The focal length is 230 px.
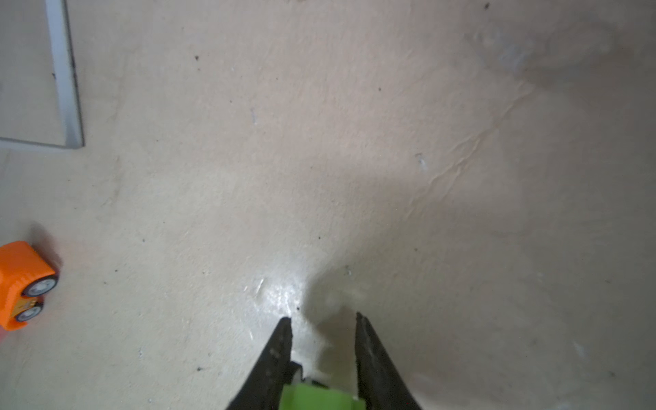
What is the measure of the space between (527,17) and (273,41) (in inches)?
3.94

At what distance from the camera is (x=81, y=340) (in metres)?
0.14

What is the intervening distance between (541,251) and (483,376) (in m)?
0.05

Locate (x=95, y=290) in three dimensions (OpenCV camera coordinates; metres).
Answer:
(-0.135, 0.049, 0.136)

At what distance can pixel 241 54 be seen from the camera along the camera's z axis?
10.9cm

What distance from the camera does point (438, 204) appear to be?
9.4 centimetres

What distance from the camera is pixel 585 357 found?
0.09 metres

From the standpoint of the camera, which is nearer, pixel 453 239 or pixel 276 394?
pixel 276 394

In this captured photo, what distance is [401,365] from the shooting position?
0.327ft

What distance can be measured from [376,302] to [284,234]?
50 millimetres

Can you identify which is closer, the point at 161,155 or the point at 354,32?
the point at 354,32

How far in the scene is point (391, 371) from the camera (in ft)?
0.22

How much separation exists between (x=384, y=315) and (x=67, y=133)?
0.20 m

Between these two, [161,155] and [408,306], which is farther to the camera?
[161,155]

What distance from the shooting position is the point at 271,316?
0.11m

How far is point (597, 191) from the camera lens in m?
0.08

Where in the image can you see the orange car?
[21, 280]

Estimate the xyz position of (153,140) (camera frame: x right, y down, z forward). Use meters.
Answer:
(-0.091, -0.031, 0.122)
